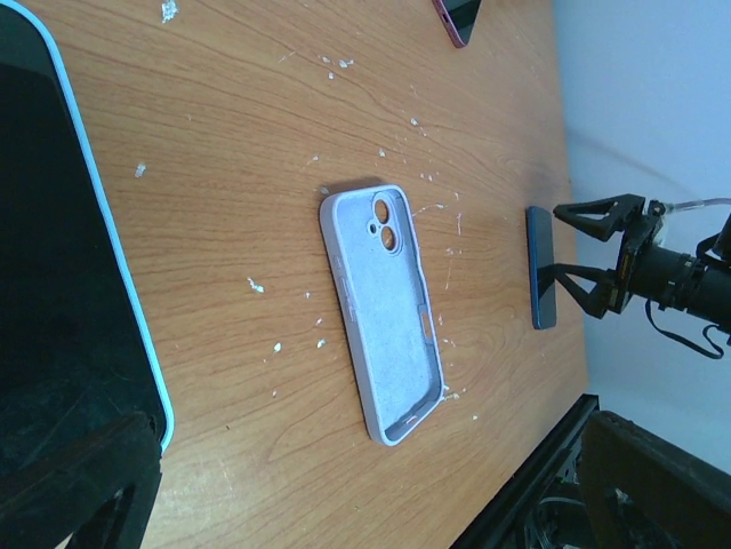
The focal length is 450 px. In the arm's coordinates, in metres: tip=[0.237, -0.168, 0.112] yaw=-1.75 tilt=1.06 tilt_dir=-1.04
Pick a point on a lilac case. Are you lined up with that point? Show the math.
Lilac case: pixel (379, 280)
Going straight down, the gripper lands at: (148, 407)
Error right in the image ≈ 0.145 m
Error up in the image ≈ 0.063 m
Image right, in the arm's axes = (cos(yaw), sin(yaw)) = (cos(-1.75), sin(-1.75)) = (-0.178, -0.984)
Image up, in the arm's axes = (-sin(yaw), cos(yaw)) = (0.984, -0.178)
Move = error right * image right + error up * image up = 0.145 * (-0.178, -0.984) + 0.063 * (0.984, -0.178) = (0.036, -0.154) m
Target = tip + move = (0.237, -0.168) + (0.036, -0.154) = (0.273, -0.322) m
Distance to move = sqrt(0.036^2 + (-0.154)^2) = 0.158 m
Lined up (within 0.02 m)? 0.158 >= 0.02, so no
